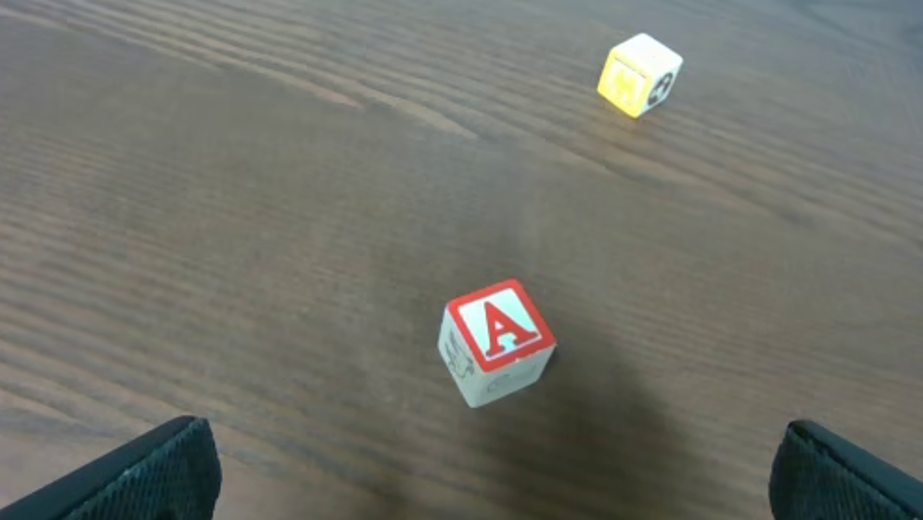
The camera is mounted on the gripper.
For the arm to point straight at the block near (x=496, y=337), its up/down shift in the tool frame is 2in down.
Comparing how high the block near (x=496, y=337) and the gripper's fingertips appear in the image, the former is higher.
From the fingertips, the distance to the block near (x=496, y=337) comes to 4in.
